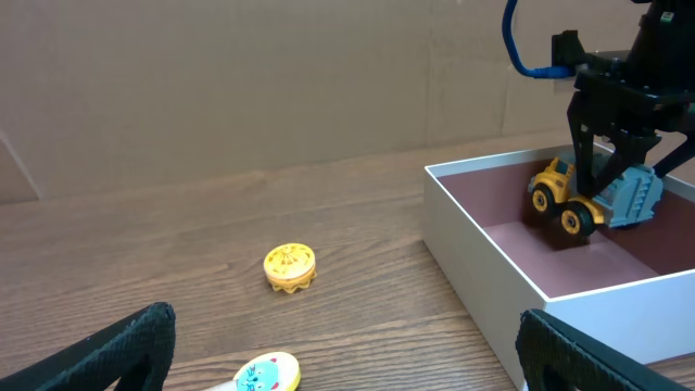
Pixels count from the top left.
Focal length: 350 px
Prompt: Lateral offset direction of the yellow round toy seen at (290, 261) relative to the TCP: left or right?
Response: Left.

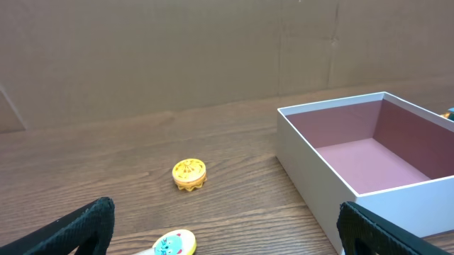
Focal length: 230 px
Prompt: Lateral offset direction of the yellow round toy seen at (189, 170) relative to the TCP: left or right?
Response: Left.

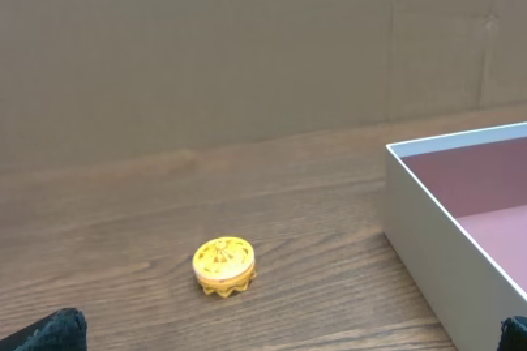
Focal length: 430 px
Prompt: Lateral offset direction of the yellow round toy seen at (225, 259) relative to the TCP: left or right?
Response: Left.

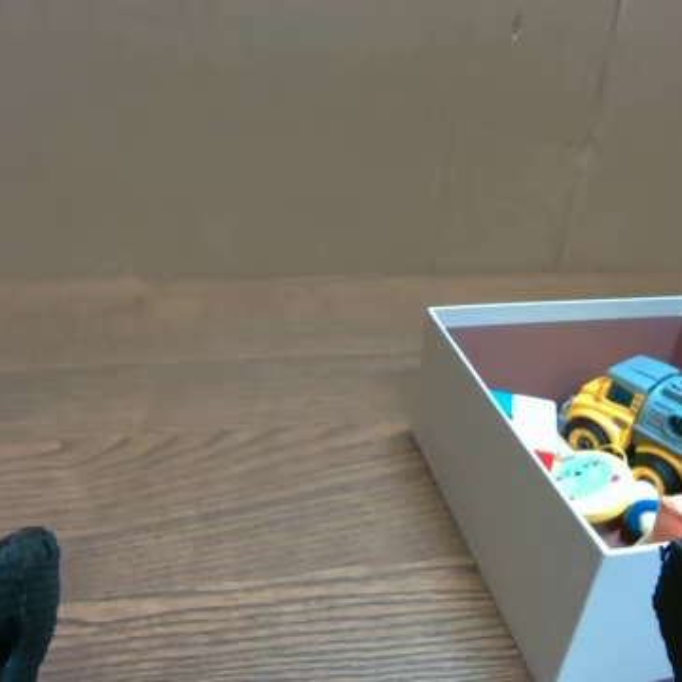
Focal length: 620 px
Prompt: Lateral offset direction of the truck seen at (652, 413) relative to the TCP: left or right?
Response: Right.

